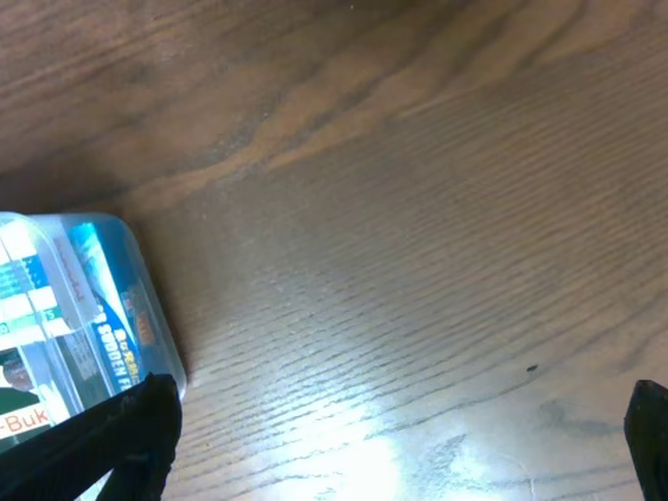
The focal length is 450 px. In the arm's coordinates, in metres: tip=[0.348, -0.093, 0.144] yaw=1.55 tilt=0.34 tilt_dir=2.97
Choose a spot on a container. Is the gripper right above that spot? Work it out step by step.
Container: at (64, 326)
Where the gripper would land: (388, 284)
Error right in the picture ≈ -0.141 m
Error up in the picture ≈ -0.010 m
Picture right, in the arm's axes = (cos(yaw), sin(yaw)) = (cos(1.55), sin(1.55)) = (0.021, 1.000)
Picture up, in the arm's axes = (-sin(yaw), cos(yaw)) = (-1.000, 0.021)
Move = error right × picture right + error up × picture up = -0.141 × (0.021, 1.000) + (-0.010) × (-1.000, 0.021) = (0.007, -0.141) m
Goal = tip + move = (0.348, -0.093) + (0.007, -0.141) = (0.355, -0.234) m
Length of the move = √(0.007² + (-0.141)²) = 0.141 m
Lined up (within 0.02 m)? 0.141 ≥ 0.02, so no
